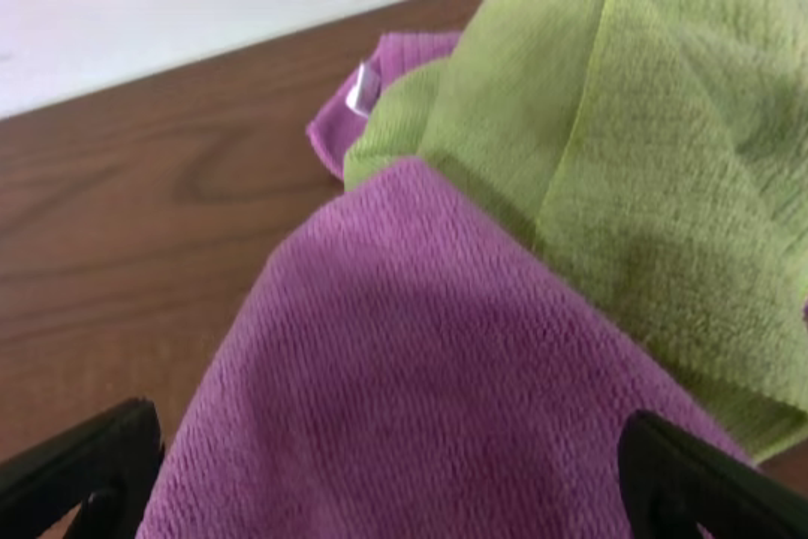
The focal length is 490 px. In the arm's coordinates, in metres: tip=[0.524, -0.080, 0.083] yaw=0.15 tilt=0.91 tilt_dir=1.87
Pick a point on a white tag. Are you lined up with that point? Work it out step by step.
White tag: pixel (364, 95)
Going straight down, the gripper lands at: (403, 456)
Error right in the picture ≈ -0.026 m
Error up in the picture ≈ 0.168 m
Picture right, in the arm's axes = (cos(yaw), sin(yaw)) = (cos(0.15), sin(0.15)) = (0.989, 0.149)
Picture up, in the arm's axes = (-sin(yaw), cos(yaw)) = (-0.149, 0.989)
Move = error right × picture right + error up × picture up = -0.026 × (0.989, 0.149) + 0.168 × (-0.149, 0.989) = (-0.051, 0.162) m
Goal = tip + move = (0.524, -0.080) + (-0.051, 0.162) = (0.473, 0.082) m
Distance to move = √((-0.051)² + 0.162²) = 0.170 m
Lined up (within 0.02 m)? 0.170 ≥ 0.02, so no
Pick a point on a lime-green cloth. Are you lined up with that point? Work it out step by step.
Lime-green cloth: pixel (642, 125)
Going straight down, the gripper lands at: (403, 456)
Error right in the picture ≈ 0.070 m
Error up in the picture ≈ 0.087 m
Picture right, in the arm's axes = (cos(yaw), sin(yaw)) = (cos(0.15), sin(0.15)) = (0.989, 0.149)
Picture up, in the arm's axes = (-sin(yaw), cos(yaw)) = (-0.149, 0.989)
Move = error right × picture right + error up × picture up = 0.070 × (0.989, 0.149) + 0.087 × (-0.149, 0.989) = (0.056, 0.096) m
Goal = tip + move = (0.524, -0.080) + (0.056, 0.096) = (0.580, 0.016) m
Distance to move = √(0.056² + 0.096²) = 0.111 m
Lined up (within 0.02 m)? 0.111 ≥ 0.02, so no
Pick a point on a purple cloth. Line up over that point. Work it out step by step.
Purple cloth: pixel (407, 51)
Going straight down, the gripper lands at: (403, 456)
Error right in the picture ≈ -0.004 m
Error up in the picture ≈ 0.187 m
Picture right, in the arm's axes = (cos(yaw), sin(yaw)) = (cos(0.15), sin(0.15)) = (0.989, 0.149)
Picture up, in the arm's axes = (-sin(yaw), cos(yaw)) = (-0.149, 0.989)
Move = error right × picture right + error up × picture up = -0.004 × (0.989, 0.149) + 0.187 × (-0.149, 0.989) = (-0.032, 0.184) m
Goal = tip + move = (0.524, -0.080) + (-0.032, 0.184) = (0.492, 0.104) m
Distance to move = √((-0.032)² + 0.184²) = 0.187 m
Lined up already (within 0.02 m)? 0.187 ≥ 0.02, so no
